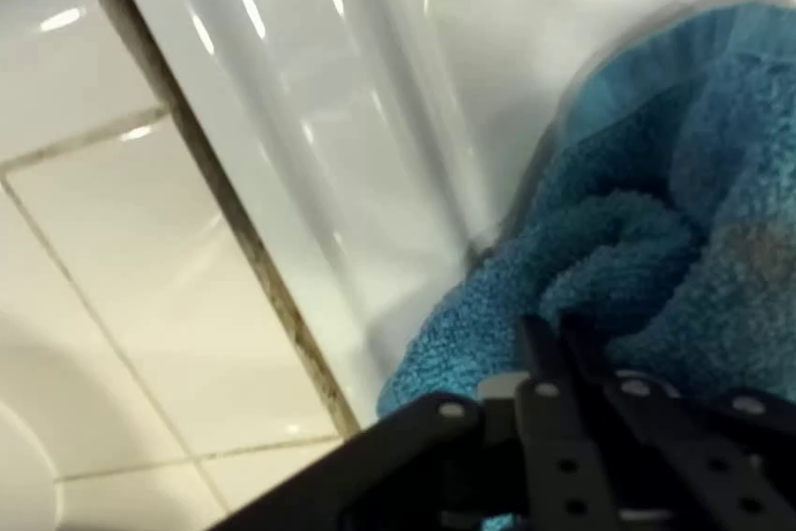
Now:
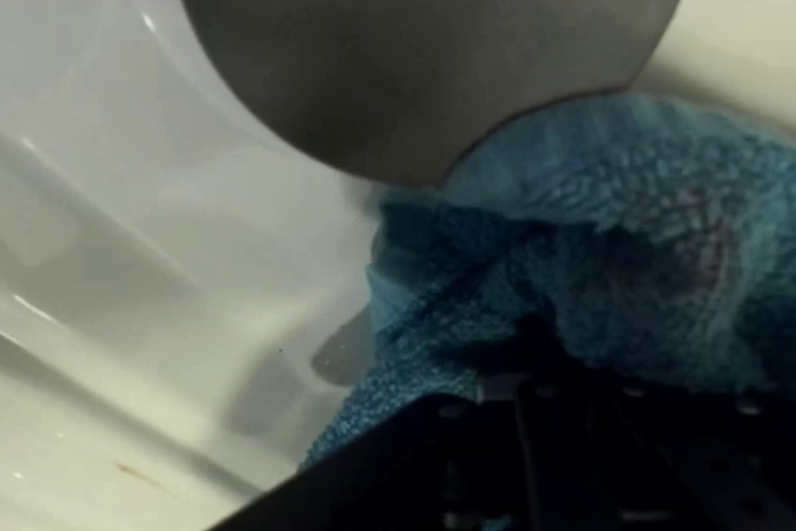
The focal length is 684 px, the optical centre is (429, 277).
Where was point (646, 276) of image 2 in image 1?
moved
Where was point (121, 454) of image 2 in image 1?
hidden
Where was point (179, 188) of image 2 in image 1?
hidden
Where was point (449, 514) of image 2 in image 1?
on the gripper
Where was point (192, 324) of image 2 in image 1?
hidden
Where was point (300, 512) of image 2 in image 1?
on the gripper
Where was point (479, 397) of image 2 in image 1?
on the gripper
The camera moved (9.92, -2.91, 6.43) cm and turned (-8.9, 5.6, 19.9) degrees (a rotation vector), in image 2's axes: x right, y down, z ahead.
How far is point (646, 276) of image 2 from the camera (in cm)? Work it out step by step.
In image 1: it moved, so can't triangulate
Depth by eye ≈ 11.6 cm
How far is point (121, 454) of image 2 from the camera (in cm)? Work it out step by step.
In image 1: hidden, so can't triangulate
Depth by eye ≈ 17.6 cm
